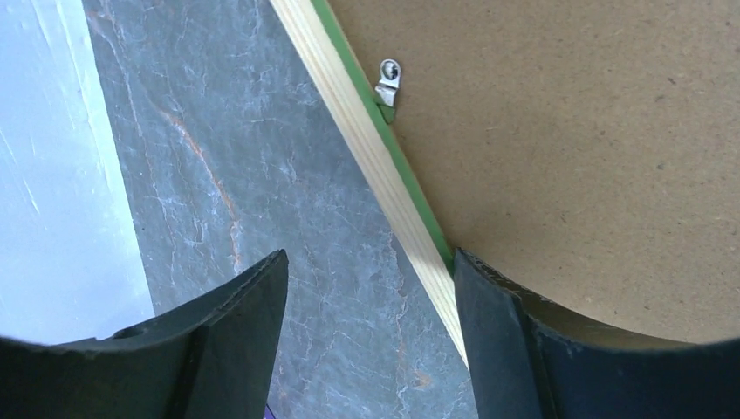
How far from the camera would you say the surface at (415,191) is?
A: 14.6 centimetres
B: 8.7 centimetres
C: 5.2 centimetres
A
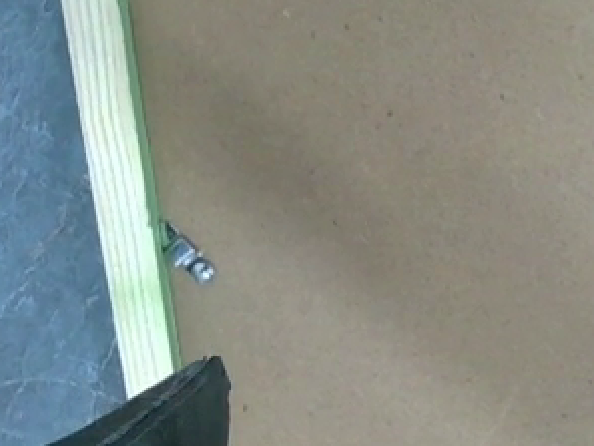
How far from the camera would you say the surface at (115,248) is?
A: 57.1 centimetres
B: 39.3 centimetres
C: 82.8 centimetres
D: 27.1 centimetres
D
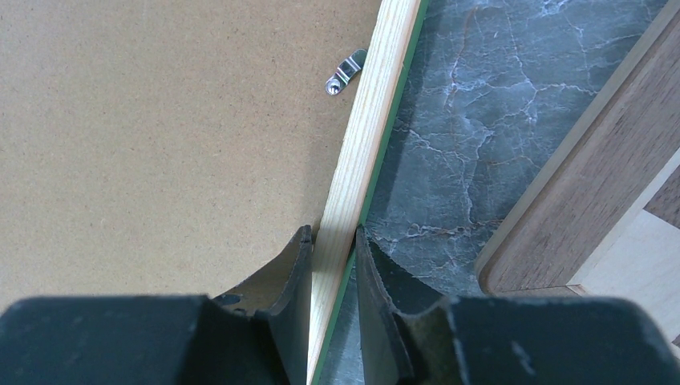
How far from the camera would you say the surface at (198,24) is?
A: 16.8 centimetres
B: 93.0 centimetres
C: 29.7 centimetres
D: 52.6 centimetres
A
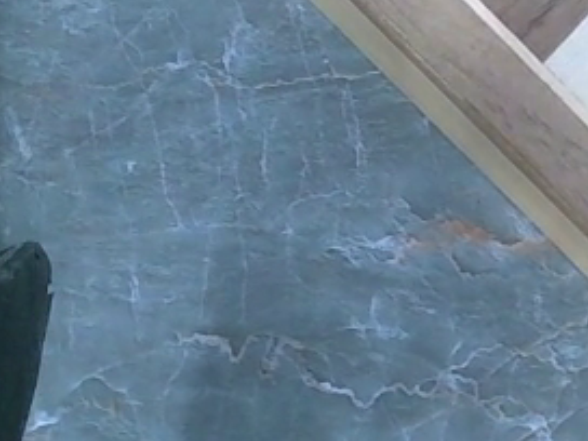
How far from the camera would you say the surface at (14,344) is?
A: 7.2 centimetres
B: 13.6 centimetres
B
